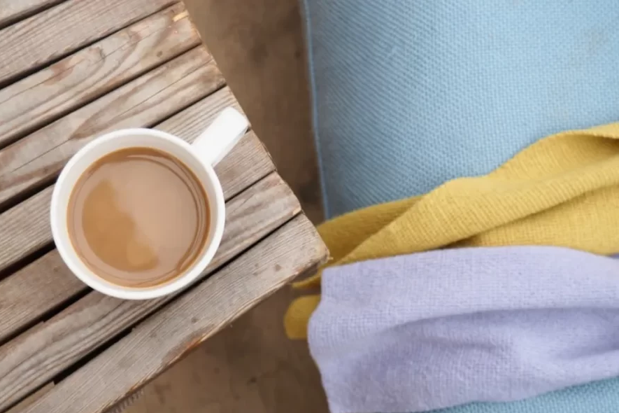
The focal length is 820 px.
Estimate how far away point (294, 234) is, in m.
0.488
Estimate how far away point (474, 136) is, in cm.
54.8
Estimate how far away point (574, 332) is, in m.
0.524
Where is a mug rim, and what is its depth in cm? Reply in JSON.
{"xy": [98, 280], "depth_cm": 41.9}
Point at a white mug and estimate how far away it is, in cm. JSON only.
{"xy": [167, 145], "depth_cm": 43.8}
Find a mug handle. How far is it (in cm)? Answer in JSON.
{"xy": [221, 136], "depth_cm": 43.1}
